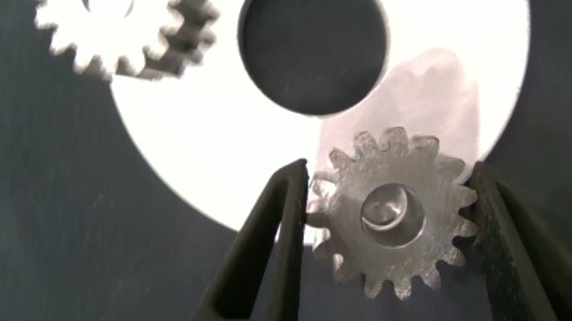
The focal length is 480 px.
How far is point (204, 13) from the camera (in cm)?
15.5
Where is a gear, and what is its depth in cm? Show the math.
Location: (392, 199)
Endpoints: (389, 280), (396, 128)
Apparent span = √((396 − 389)² + (280 − 128)²) = 152 px
Real span ≈ 3.6 cm
Distance = focal length × real span / apparent span = 480 × 3.6 / 152 = 11.4 cm
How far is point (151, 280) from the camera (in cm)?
17.7
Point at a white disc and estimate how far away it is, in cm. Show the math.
Location: (215, 136)
Endpoints: (115, 78), (522, 78)
Apparent span = 522 − 115 = 407 px
Real span ≈ 13.7 cm
Distance = focal length × real span / apparent span = 480 × 13.7 / 407 = 16.2 cm
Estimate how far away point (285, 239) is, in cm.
9.3
